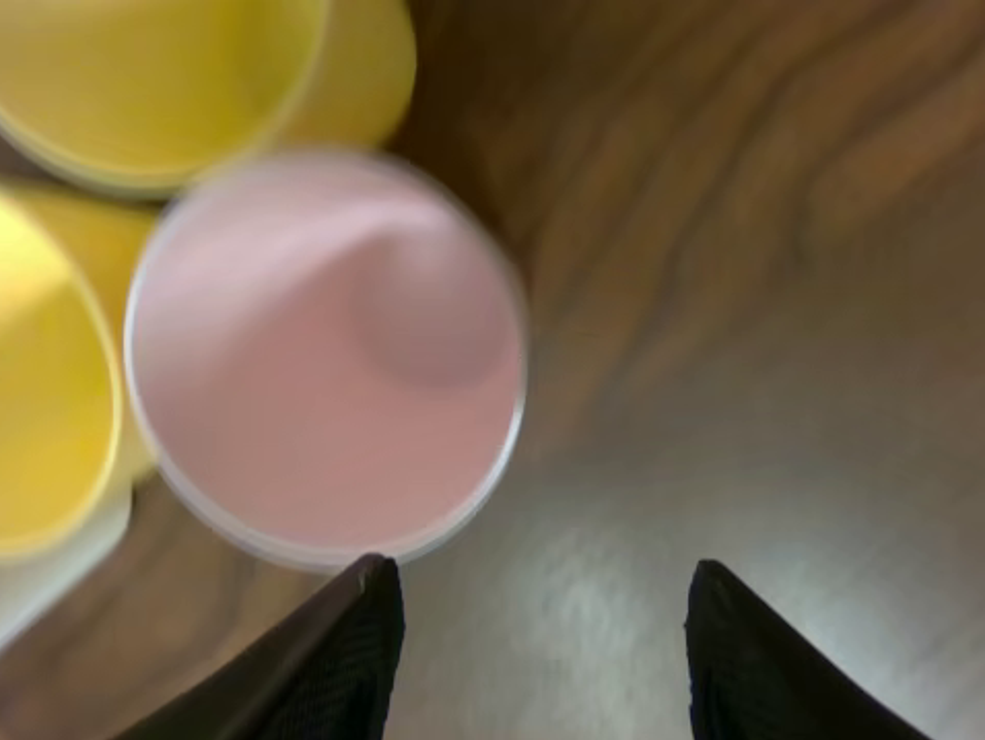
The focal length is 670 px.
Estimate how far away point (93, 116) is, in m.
0.131
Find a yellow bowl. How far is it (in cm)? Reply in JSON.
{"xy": [13, 442], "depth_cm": 14.9}
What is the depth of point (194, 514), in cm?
22.7
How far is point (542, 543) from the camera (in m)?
0.215
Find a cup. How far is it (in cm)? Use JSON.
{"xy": [137, 91], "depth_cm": 14.4}
